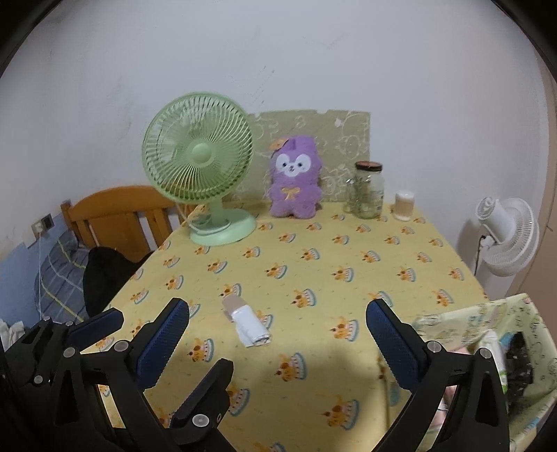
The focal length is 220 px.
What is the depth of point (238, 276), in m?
0.371
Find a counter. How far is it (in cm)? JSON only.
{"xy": [313, 250], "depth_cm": 42.0}
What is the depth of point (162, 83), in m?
0.482
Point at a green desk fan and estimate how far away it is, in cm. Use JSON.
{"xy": [200, 163], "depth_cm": 33.9}
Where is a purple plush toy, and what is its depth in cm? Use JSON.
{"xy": [294, 179], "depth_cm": 51.4}
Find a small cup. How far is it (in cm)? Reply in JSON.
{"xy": [403, 205], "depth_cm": 48.6}
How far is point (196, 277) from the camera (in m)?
0.374
